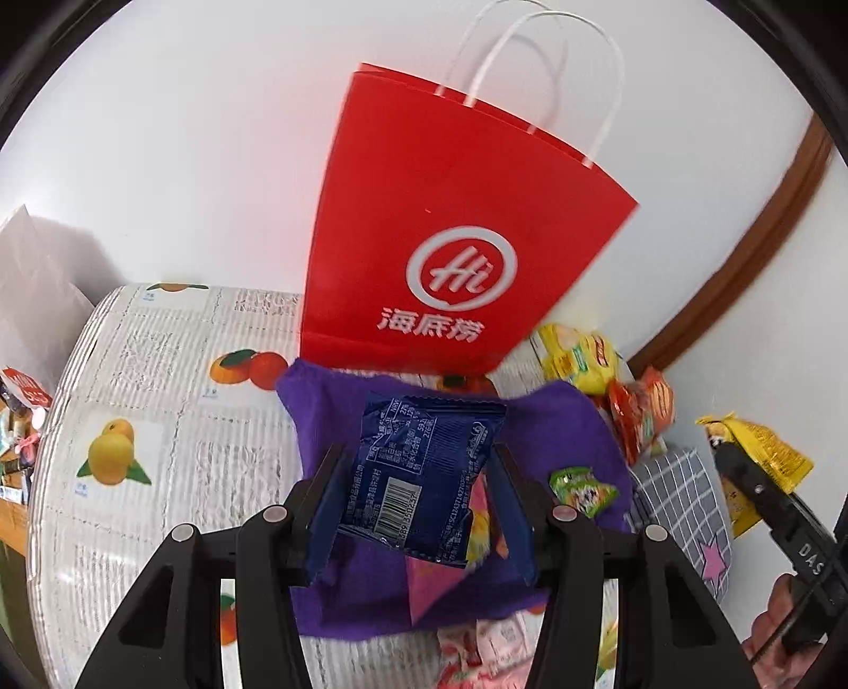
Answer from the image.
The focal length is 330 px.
If a gripper carried one of them right in front of its camera, which would leave more of the scene visible, the dark blue snack packet @ column 422, row 453 or the red paper bag @ column 457, row 221? Answer in JSON.

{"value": "the dark blue snack packet"}

Claim one: the red paper bag @ column 457, row 221 is longer than the dark blue snack packet @ column 422, row 453. Claim two: the red paper bag @ column 457, row 221 is shorter than the dark blue snack packet @ column 422, row 453. Which one can be rejected, claim two or claim one? Answer in JSON.

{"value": "claim two"}

